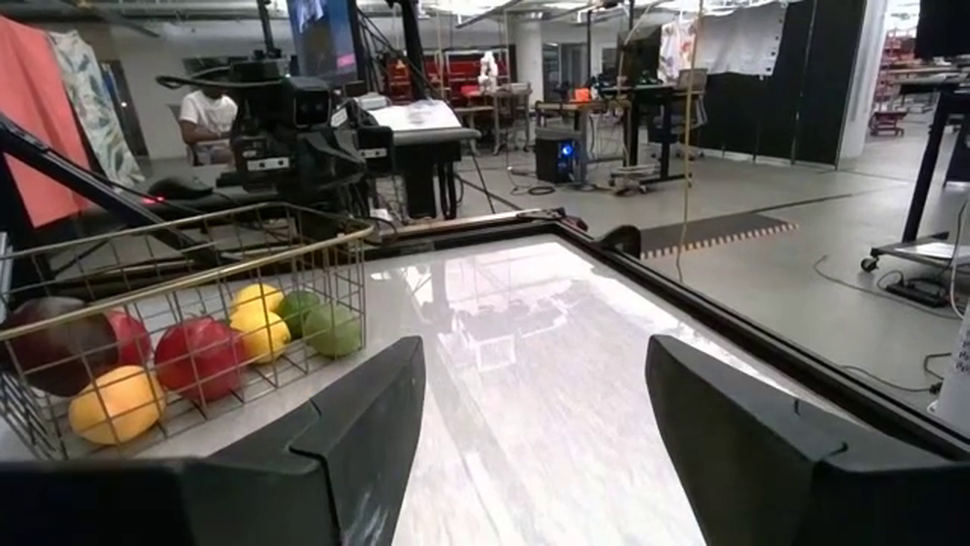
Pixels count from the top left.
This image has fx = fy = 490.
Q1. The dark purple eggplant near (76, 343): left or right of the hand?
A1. Left.

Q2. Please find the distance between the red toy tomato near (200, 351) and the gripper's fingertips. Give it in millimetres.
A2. 366 mm.

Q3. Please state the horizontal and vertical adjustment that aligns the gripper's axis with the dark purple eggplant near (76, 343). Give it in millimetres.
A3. Left: 311 mm; down: 116 mm.

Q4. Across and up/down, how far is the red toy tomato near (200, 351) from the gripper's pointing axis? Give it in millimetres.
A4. Left: 237 mm; down: 136 mm.

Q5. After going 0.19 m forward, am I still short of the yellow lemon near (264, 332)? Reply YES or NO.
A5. YES.

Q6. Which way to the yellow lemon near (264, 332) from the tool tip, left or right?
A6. Left.

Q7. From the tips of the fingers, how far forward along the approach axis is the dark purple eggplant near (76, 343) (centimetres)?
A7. 21.8 cm.

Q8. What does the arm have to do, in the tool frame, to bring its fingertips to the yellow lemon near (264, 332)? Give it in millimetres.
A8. Left: 216 mm; down: 153 mm; forward: 308 mm.

